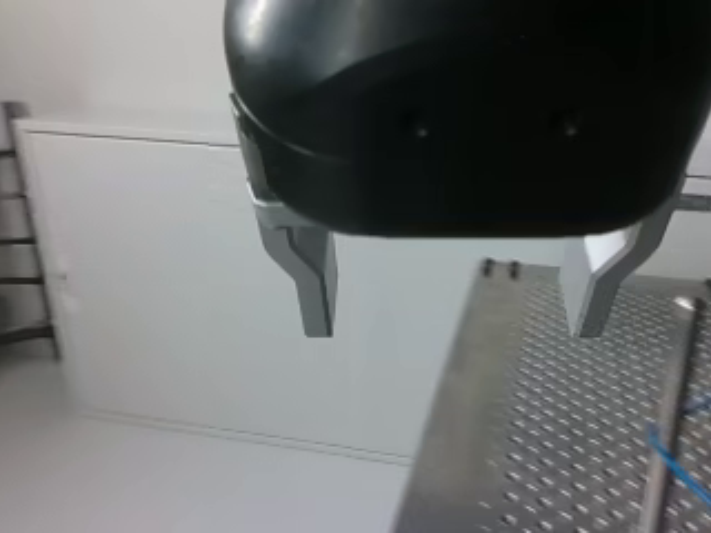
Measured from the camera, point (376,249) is 133 cm away.
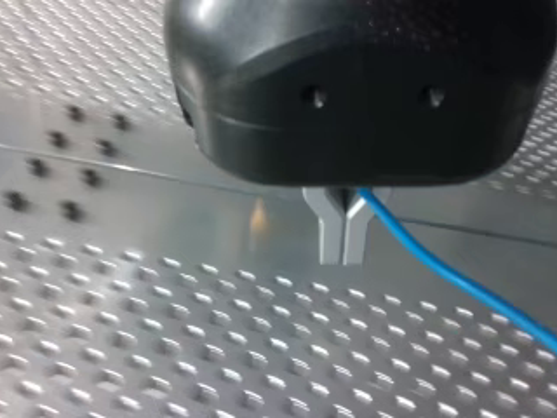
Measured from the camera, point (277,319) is 26 cm away.
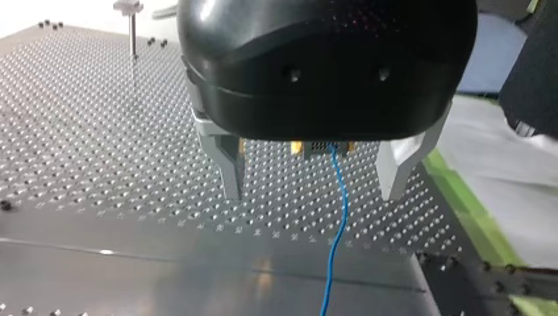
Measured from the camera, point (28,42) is 79 cm away.
